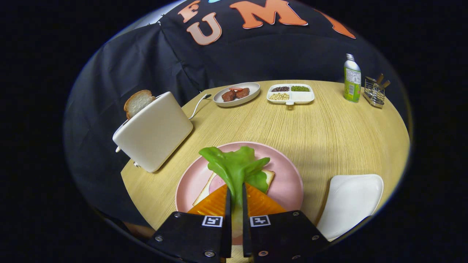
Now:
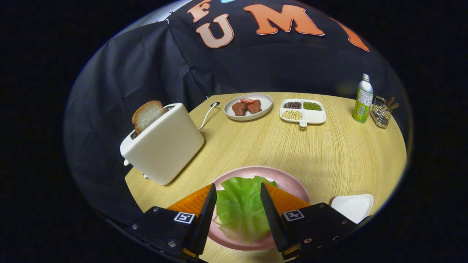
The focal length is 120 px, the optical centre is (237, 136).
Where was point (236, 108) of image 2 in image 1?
[225, 96]
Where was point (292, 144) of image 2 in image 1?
[279, 123]
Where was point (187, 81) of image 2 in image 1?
[180, 78]
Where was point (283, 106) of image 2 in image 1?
[270, 90]
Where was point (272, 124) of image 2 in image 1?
[259, 107]
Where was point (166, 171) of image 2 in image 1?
[154, 156]
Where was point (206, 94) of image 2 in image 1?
[200, 89]
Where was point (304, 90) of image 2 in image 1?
[293, 78]
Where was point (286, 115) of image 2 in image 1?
[273, 97]
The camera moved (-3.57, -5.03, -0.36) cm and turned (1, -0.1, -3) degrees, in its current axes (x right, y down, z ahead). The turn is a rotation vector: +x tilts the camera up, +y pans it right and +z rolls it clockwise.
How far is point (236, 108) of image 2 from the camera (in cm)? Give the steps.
In image 1: (225, 96)
Lens distortion: too large to triangulate
Depth: about 46.7 cm
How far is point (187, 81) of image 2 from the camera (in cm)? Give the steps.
In image 1: (180, 78)
Lens distortion: too large to triangulate
Depth: about 86.7 cm
